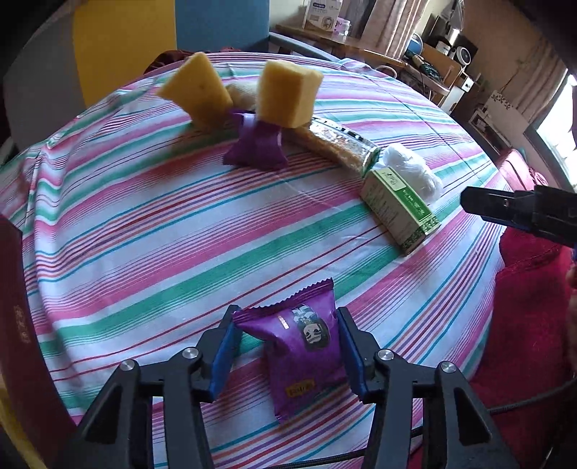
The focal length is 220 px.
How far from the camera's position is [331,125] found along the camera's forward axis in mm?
200

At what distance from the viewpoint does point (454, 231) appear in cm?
19.5

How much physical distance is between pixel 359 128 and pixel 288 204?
181 mm

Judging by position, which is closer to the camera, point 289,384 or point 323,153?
point 289,384

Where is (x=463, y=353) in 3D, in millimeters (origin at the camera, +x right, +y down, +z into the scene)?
(157, 89, 134)

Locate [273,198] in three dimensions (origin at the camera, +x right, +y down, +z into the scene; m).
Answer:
(-0.010, -0.043, 0.173)

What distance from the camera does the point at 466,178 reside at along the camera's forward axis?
26.8cm

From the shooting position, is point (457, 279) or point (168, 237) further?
point (457, 279)

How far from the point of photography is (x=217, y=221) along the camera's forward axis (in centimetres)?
15.5

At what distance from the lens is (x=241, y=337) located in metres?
0.118

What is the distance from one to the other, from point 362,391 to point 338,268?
98mm

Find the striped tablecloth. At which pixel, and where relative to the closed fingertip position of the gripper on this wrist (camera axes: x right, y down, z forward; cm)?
[162, 231], offset (-9.1, -5.0, 1.3)

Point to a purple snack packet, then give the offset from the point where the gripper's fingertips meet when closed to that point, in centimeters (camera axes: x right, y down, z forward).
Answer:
(305, 346), offset (0.9, 0.9, -3.3)

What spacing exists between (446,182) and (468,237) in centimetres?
9.2

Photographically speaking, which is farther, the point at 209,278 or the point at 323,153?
the point at 323,153

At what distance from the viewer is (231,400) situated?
0.103 m

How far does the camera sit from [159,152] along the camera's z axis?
17.8 centimetres

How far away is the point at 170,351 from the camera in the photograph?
0.357 ft

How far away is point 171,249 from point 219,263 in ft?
0.122
